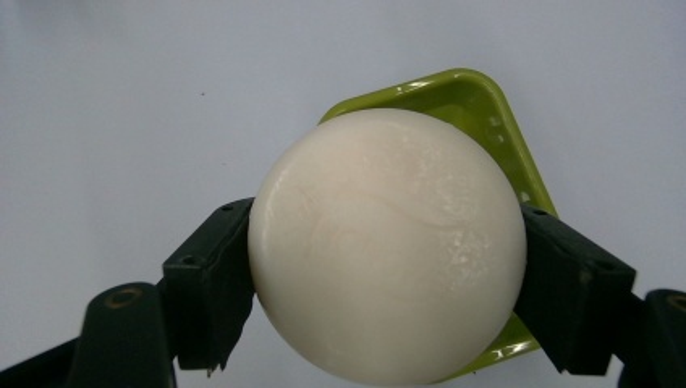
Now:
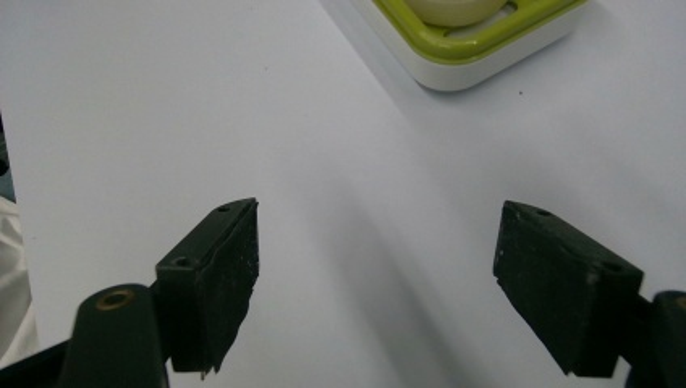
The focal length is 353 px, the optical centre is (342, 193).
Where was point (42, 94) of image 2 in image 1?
out of view
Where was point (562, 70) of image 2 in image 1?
[514, 364]
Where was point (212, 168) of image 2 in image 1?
hidden
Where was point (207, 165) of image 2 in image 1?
hidden
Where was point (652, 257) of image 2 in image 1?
out of view
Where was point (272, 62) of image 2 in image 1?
hidden
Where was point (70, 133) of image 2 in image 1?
out of view
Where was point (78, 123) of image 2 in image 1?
out of view
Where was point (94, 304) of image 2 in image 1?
on the gripper
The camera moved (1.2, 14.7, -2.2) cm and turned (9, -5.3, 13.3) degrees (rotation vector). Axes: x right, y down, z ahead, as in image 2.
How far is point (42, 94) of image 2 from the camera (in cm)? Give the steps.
Match in image 1: out of view, so can't triangulate
Estimated depth ≈ 23.0 cm
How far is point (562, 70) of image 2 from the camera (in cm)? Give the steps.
Match in image 1: (514, 364)
Lens distortion: small
Without the rotation = (514, 364) rotated by (-9, 5.3, -13.3) degrees = (622, 394)
Parallax in y = 394 - 70 = 324 px
Pixels from centre = 394 - 193 = 201 px
Depth = (focal length * move down - pixels from centre * move ahead) / parallax = (353 * 14.7 - 201 * (-2.2)) / 324 = (5189.1 - (-442.2)) / 324 = 5631.3 / 324 = 17.4 cm
